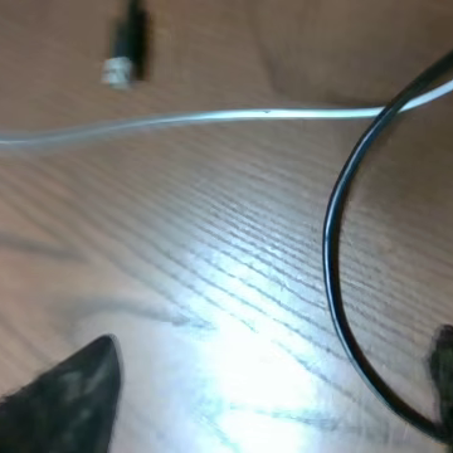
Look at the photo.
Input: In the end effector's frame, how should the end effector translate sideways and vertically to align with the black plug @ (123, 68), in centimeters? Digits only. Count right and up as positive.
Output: (-7.3, 5.8)
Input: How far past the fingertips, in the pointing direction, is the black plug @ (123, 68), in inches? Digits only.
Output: 5.7
